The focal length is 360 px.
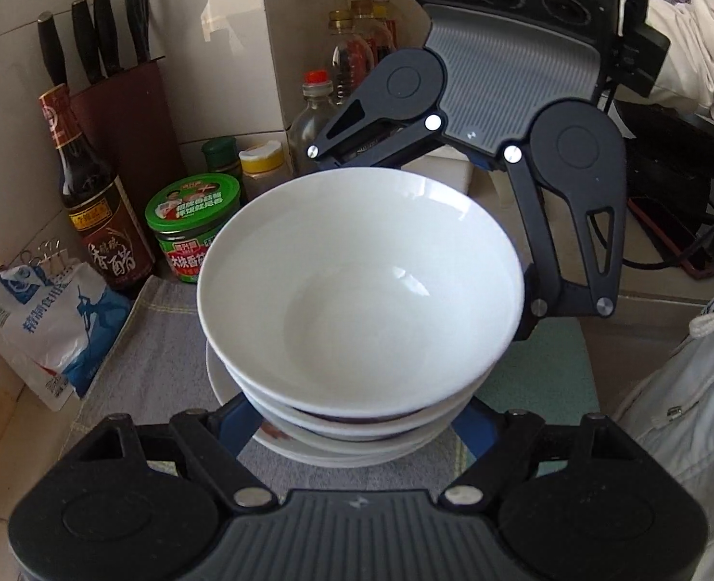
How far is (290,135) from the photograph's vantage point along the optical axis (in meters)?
0.331

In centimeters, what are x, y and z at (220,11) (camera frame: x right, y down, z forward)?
(-14.8, -30.5, 28.0)

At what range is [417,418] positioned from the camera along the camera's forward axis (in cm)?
8.1

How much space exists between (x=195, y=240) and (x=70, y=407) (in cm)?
21.0

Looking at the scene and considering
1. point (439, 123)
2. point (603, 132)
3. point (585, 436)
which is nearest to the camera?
point (585, 436)

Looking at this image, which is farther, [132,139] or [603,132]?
[132,139]

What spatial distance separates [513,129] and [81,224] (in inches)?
14.41

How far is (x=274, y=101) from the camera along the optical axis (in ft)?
1.155

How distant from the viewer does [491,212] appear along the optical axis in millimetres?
400

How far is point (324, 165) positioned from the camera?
171mm

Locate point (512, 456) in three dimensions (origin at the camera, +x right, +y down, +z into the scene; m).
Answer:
(0.035, 0.037, 0.068)

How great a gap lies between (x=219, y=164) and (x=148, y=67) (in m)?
0.153

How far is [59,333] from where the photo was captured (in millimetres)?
245

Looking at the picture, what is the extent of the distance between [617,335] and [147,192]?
1.843 ft

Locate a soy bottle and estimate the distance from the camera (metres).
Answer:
(98, 214), 0.276 metres

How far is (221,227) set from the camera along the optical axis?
327 mm

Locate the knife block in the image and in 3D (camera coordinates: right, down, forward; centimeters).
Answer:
(122,113), at (-25.1, -19.2, 28.8)

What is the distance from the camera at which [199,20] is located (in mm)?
289

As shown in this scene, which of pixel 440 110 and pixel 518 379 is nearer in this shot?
pixel 440 110
